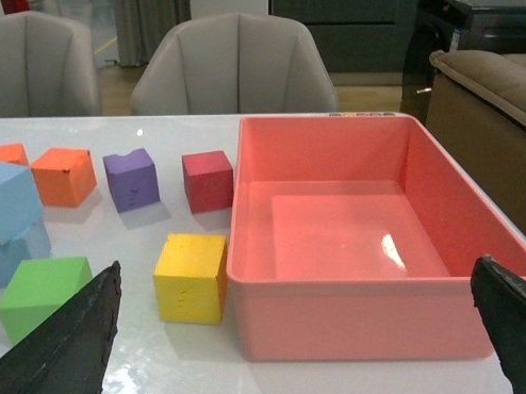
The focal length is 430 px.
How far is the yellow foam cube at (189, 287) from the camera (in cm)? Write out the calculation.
Physical span: about 8.5 cm
Opposite edges: (188, 322), (192, 234)
Span in the image = sqrt((192 - 188)^2 + (322 - 234)^2) = 88 px
Depth = focal length * physical span / span in the image = 430 * 8.5 / 88 = 41.5 cm
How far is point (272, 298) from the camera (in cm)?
32.4
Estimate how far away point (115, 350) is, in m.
0.39
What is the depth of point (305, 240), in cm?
52.4
